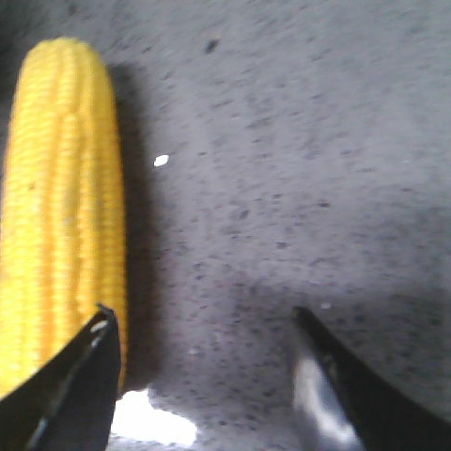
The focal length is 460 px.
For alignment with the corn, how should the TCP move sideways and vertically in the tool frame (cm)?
4.9 to the left, 0.6 up
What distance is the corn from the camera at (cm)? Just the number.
16.0
